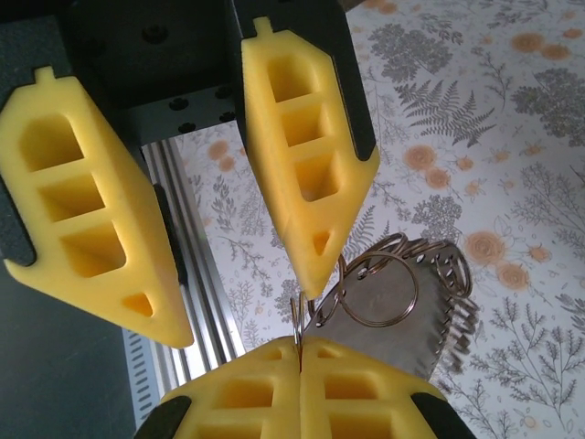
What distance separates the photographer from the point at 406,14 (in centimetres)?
61.5

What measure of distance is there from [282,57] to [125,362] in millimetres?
524

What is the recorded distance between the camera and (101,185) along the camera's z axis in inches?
2.92

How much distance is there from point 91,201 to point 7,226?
1.7 centimetres

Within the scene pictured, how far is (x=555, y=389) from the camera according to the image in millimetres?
331

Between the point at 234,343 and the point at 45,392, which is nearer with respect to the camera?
the point at 234,343

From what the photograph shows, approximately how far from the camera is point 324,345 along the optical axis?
8.3 centimetres

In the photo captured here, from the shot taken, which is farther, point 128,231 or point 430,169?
point 430,169

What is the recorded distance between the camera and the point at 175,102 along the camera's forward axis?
0.392ft

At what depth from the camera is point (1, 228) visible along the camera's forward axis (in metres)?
0.070

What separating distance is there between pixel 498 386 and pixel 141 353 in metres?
0.436

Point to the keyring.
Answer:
[298,322]

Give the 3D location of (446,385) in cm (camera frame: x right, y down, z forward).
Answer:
(15.4, 16.9, 36.0)

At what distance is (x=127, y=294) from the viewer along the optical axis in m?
0.076

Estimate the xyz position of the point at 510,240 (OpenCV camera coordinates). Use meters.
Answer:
(0.244, 0.025, 0.400)

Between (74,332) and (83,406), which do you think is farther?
(74,332)

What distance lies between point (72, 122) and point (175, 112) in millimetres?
53

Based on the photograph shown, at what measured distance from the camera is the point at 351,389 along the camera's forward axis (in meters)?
0.072
